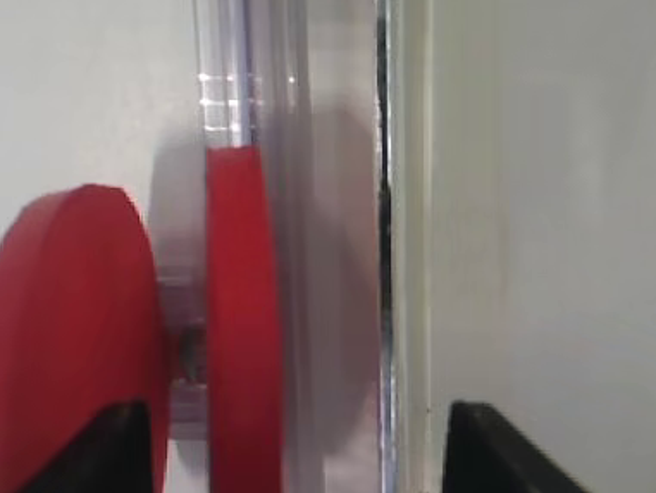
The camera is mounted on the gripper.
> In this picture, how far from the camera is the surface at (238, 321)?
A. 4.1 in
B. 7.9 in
A
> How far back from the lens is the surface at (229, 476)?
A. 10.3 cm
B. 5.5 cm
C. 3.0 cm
A
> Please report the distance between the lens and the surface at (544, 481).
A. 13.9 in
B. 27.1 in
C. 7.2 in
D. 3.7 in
D
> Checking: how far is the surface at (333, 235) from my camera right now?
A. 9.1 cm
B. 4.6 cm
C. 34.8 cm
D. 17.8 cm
D
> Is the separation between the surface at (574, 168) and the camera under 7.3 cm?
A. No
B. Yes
A
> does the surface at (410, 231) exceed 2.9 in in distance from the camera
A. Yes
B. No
A
